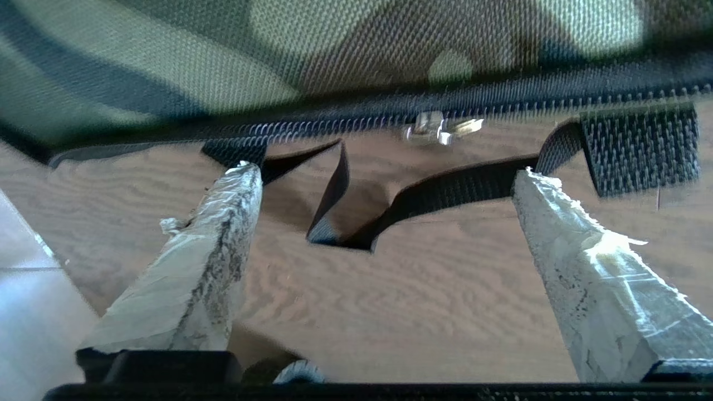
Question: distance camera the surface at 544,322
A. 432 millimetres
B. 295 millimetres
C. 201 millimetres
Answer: B

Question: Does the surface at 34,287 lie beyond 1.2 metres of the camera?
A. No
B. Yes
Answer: A

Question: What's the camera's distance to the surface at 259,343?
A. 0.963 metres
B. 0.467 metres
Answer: B

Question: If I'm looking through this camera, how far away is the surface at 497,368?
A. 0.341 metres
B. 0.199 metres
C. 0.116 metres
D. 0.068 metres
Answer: A

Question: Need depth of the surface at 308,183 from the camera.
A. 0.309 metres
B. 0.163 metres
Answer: A

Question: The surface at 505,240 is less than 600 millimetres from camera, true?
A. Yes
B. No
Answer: A

